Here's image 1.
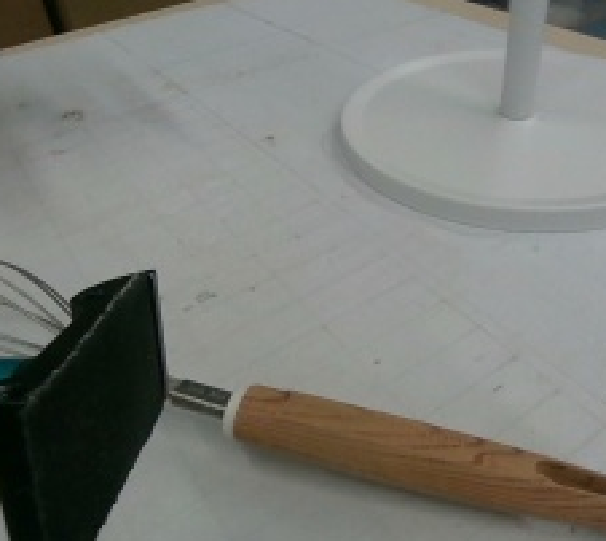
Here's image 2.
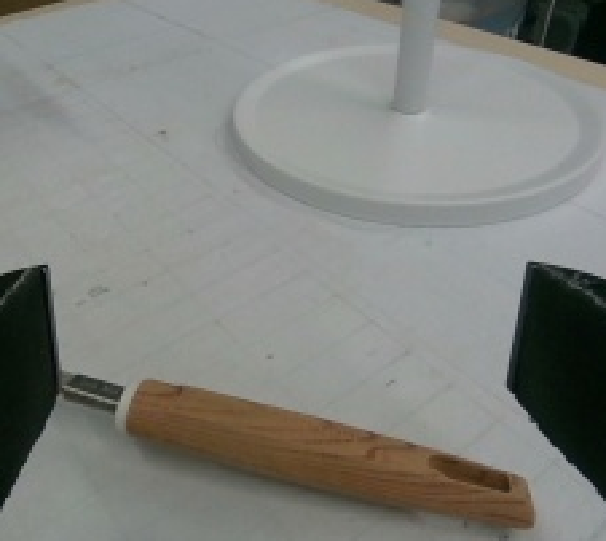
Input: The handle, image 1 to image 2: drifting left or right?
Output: left
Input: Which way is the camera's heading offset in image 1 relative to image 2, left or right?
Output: left
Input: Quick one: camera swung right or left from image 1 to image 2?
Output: right
